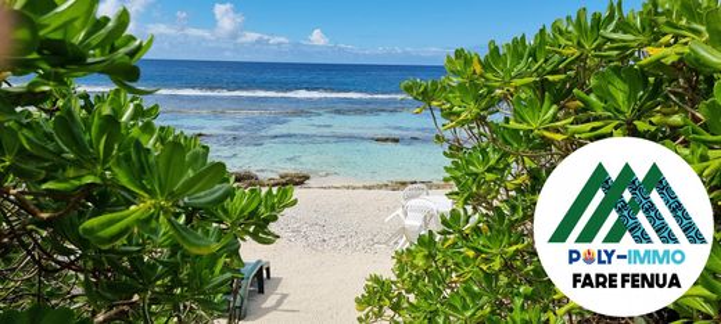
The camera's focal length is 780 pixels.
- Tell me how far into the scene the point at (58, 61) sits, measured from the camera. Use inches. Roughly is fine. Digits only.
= 55
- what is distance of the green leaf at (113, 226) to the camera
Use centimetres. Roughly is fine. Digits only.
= 140
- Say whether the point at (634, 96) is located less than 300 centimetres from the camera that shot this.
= yes
